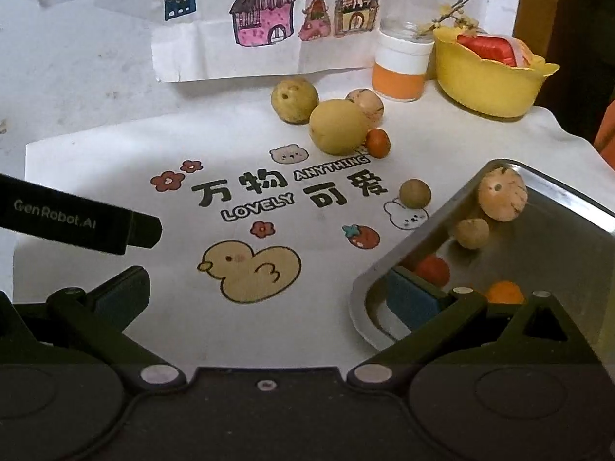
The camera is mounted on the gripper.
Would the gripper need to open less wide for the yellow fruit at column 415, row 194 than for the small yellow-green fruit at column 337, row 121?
yes
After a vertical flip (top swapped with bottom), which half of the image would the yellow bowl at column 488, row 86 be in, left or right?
right
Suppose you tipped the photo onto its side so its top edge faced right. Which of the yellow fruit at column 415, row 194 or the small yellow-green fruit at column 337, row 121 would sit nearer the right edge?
the small yellow-green fruit
